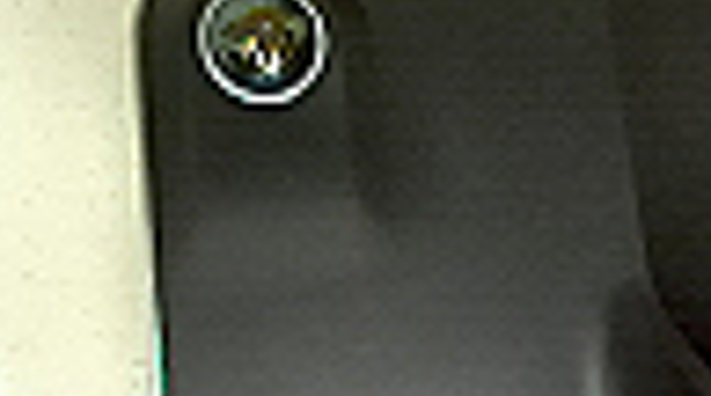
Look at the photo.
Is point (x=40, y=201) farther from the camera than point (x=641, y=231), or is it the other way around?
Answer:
point (x=40, y=201)
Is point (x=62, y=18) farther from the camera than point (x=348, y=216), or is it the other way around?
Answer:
point (x=62, y=18)
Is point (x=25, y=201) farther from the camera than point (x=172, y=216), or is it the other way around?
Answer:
point (x=25, y=201)
